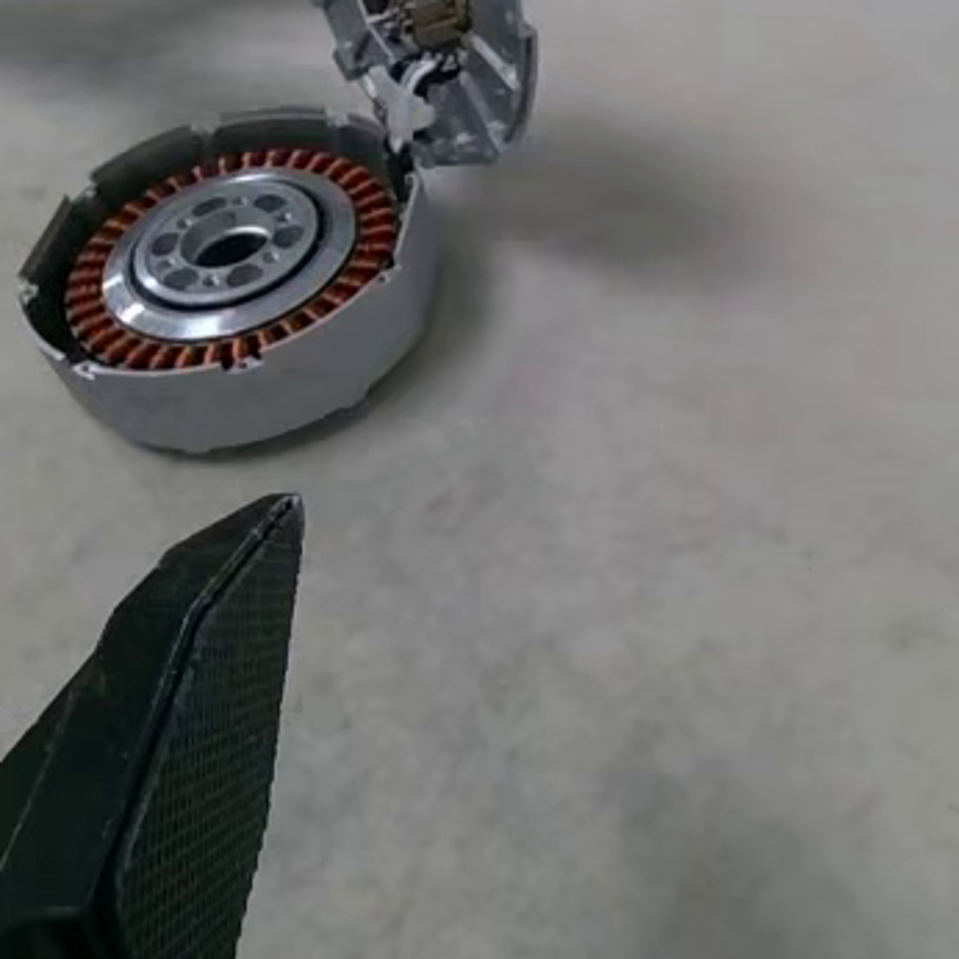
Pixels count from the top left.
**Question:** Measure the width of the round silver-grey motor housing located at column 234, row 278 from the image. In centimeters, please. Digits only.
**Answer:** 7.7

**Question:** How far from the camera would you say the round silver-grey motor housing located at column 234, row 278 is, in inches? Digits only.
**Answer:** 8.4

